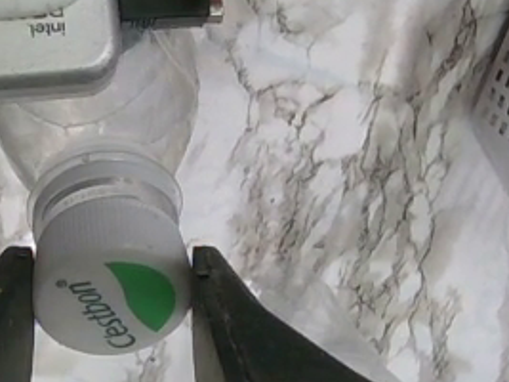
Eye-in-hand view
**Question:** If you crop this photo a little at a time from the bottom edge, which of the bottle at [96, 157] or the white-green cap at [113, 272] gets cut off first?
**Answer:** the white-green cap

**Question:** For someone behind the camera facing the same way, is the bottle at [96, 157] on their right-hand side?
**Answer:** no

**Question:** In the picture, is moving to the bottle at [96, 157] from the centre a move towards or away from the right edge?
**Answer:** away from

